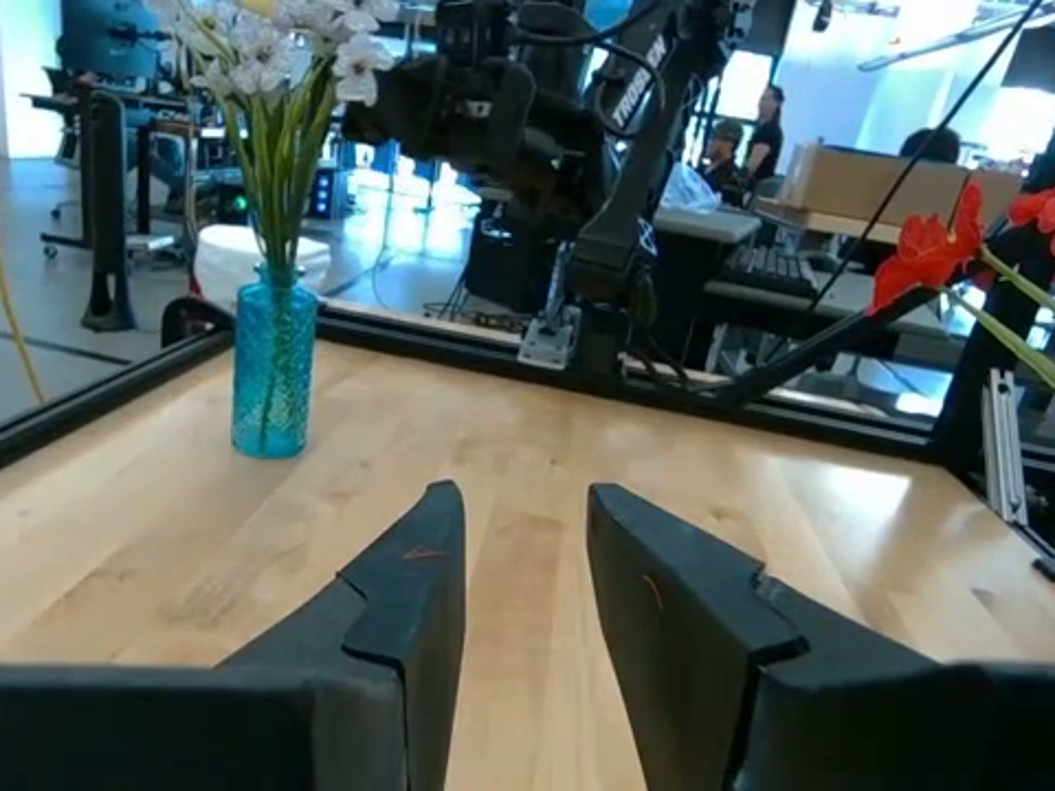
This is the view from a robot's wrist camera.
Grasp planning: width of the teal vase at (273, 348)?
5 cm

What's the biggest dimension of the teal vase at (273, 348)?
13 cm

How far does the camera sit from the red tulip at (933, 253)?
21 cm

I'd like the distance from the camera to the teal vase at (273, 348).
50 cm

